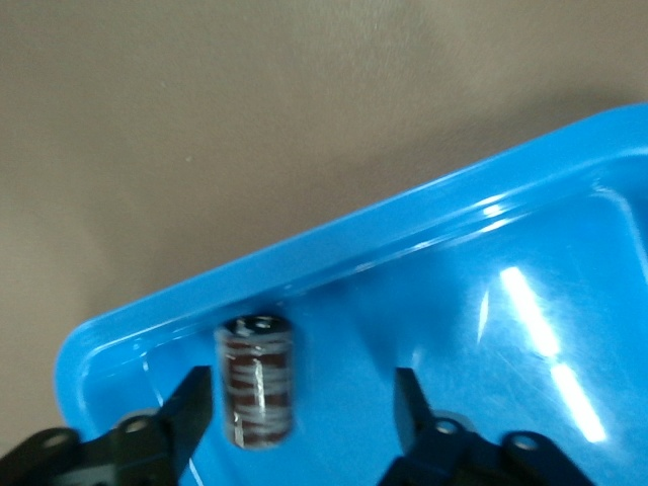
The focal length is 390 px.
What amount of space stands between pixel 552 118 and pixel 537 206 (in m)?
0.031

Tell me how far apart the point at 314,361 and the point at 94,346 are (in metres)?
0.089

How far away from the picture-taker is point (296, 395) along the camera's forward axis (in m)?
0.175

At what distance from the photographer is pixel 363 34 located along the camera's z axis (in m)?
0.145

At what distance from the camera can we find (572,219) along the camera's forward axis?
0.139 metres

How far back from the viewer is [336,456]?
0.175 m

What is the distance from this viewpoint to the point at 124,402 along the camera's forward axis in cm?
17.5

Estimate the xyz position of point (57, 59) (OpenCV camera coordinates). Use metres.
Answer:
(-0.120, -0.083, 0.172)

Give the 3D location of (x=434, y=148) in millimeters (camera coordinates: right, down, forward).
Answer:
(40, -37, 146)

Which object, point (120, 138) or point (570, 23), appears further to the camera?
point (120, 138)

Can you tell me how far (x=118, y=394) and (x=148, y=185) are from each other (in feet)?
0.308

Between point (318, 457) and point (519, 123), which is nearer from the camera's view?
point (519, 123)

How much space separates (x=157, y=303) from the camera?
146 millimetres

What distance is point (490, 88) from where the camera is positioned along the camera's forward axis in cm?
13.9

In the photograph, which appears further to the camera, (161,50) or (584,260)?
(161,50)

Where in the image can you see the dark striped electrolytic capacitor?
(258, 380)

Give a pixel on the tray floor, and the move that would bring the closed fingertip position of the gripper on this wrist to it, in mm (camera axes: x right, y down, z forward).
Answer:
[485,344], offset (72, -24, -11)

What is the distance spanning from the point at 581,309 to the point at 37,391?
0.264 meters

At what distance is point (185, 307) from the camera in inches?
5.65
